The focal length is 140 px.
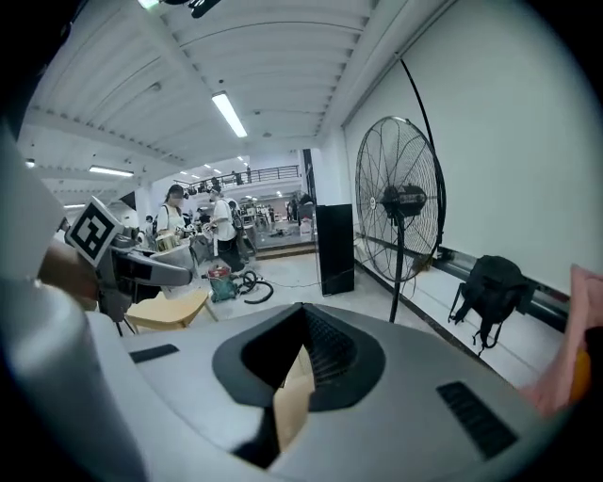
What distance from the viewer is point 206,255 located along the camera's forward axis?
3.744 m

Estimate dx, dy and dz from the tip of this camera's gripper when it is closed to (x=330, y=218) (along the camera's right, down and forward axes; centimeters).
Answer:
(27.8, -22.1, 143.4)

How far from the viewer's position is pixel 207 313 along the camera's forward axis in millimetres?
1501

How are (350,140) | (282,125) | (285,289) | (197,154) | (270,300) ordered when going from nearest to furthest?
(270,300)
(285,289)
(350,140)
(282,125)
(197,154)

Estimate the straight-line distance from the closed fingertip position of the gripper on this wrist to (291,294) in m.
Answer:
1.920

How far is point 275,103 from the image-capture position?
203.6cm

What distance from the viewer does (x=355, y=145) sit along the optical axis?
2247 mm

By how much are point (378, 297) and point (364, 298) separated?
0.172 metres

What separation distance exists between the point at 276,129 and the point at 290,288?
11.578 ft

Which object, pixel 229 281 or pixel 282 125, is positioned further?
pixel 282 125

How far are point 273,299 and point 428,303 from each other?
5.639ft

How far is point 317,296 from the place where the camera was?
1.759m

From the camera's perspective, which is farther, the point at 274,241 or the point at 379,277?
the point at 274,241

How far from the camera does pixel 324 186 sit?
393.8cm

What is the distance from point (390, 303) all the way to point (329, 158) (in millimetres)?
3146

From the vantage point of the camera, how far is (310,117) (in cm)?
265.3

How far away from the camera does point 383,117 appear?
1371 mm

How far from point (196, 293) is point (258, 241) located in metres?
3.230

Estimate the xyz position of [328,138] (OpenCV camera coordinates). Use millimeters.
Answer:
(532, -2212, 2938)

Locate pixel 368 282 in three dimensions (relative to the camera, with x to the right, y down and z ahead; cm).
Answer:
(89.5, 68.7, 186.4)

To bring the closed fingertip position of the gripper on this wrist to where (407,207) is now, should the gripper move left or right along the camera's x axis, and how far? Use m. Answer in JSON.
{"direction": "right", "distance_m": 0.519}

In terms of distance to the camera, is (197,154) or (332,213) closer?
(332,213)

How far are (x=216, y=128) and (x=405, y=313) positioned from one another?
448.3 cm

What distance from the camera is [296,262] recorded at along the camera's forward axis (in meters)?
3.026

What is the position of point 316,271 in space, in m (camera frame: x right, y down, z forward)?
(0.190, 0.661, 2.473)

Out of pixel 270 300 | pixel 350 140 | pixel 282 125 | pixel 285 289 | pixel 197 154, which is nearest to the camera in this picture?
pixel 270 300

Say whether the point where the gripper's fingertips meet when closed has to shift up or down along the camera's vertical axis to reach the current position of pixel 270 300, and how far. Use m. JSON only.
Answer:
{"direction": "down", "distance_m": 0.818}
